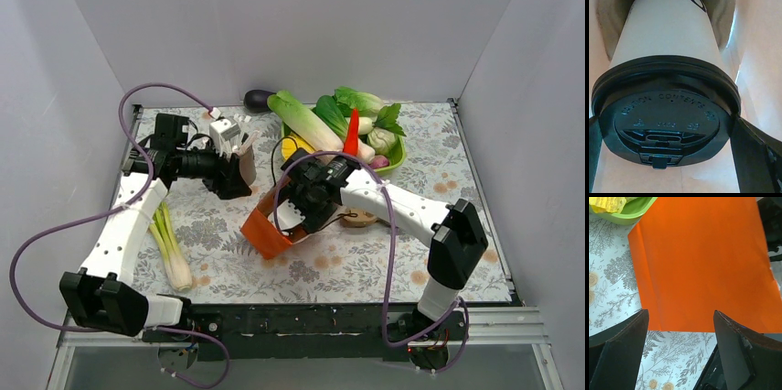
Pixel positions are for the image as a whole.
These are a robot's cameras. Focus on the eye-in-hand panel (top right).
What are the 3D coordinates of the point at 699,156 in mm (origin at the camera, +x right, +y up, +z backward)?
(8, -37, -158)

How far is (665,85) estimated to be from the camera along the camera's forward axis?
0.119 m

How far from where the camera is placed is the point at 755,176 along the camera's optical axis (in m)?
0.107

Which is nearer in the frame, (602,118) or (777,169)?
(777,169)

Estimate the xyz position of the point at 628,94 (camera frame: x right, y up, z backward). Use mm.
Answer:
(-27, 1, -120)

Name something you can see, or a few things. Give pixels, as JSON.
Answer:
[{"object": "takeout coffee", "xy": [666, 53]}]

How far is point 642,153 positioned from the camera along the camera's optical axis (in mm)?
150

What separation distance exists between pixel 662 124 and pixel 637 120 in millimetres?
14

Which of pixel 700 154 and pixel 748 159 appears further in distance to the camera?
pixel 700 154

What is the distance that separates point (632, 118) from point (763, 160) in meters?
0.068

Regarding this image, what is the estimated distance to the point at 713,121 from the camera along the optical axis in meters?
0.137

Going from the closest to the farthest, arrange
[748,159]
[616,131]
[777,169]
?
[777,169] < [748,159] < [616,131]

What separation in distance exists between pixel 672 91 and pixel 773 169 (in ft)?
0.176

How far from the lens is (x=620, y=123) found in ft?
0.444

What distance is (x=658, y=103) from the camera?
0.410 feet

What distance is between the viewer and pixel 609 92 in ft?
0.418

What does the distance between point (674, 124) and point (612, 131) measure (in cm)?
3.5

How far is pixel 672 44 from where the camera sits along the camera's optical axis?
0.139 meters
